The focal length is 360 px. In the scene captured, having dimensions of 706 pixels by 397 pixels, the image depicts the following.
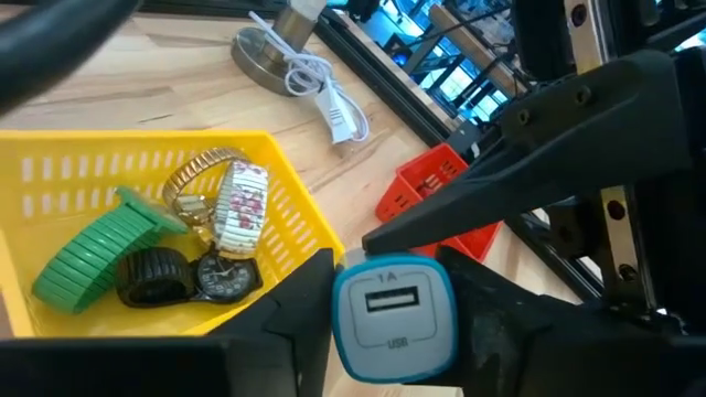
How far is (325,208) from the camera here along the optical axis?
0.33 m

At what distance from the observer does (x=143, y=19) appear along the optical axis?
340 millimetres

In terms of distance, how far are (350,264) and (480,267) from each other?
1.29 inches

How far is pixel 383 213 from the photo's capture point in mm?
357

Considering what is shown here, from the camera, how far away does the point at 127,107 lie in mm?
266

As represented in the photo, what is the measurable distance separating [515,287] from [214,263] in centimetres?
18.3

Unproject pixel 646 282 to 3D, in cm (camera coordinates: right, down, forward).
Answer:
(9.0, 2.5, 10.9)

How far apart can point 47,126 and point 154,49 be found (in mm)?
138

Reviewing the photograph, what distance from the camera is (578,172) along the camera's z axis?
0.300 ft

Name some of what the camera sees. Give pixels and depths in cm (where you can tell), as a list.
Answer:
- small blue-and-white USB charger [396,314]: 8.3 cm
- yellow bin [289,191]: 23.9 cm
- green ring [94,248]
- metal-band watch [237,204]

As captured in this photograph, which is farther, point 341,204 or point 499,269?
point 499,269

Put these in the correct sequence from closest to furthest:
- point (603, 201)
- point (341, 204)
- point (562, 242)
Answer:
point (603, 201), point (562, 242), point (341, 204)

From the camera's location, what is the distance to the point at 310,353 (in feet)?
0.22

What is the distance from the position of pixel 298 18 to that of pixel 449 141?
0.29 meters

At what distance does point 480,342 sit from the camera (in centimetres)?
7.5

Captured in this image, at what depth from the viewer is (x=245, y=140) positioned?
239 millimetres

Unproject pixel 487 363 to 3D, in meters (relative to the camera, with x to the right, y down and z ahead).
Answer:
(0.027, 0.033, 0.072)

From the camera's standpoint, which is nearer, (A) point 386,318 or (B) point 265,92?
(A) point 386,318
